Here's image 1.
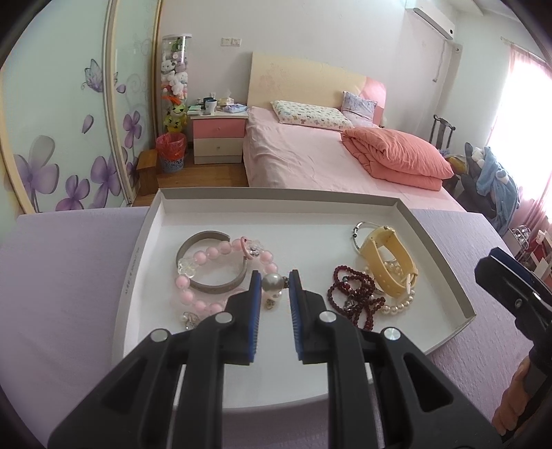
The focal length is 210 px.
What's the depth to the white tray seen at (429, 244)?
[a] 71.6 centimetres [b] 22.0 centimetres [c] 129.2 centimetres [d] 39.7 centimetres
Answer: b
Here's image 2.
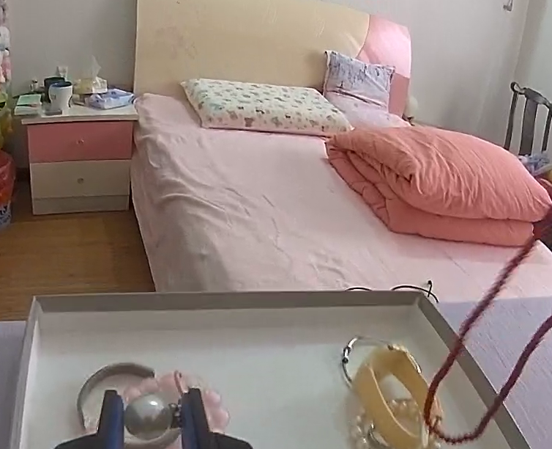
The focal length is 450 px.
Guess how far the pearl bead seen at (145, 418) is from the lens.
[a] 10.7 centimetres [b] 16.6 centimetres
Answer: a
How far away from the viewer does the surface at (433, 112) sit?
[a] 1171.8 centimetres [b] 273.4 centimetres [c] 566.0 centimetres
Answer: b
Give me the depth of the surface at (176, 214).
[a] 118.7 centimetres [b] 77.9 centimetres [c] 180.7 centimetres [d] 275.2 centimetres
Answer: a
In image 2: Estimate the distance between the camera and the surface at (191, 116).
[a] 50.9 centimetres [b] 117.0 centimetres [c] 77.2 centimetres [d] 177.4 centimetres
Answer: d
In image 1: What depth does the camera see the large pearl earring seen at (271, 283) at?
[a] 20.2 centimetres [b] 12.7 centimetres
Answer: b
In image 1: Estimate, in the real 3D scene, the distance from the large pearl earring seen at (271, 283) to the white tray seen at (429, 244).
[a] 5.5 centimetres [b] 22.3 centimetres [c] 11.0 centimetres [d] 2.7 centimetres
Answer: b
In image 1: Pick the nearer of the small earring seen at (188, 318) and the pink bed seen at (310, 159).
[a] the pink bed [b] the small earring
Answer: b
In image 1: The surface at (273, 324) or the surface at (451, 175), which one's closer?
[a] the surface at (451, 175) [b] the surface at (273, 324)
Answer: b
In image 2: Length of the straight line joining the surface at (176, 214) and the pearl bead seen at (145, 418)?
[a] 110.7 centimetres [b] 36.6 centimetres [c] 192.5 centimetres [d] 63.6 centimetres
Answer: a
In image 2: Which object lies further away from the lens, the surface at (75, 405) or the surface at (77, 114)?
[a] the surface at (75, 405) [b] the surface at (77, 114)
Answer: b
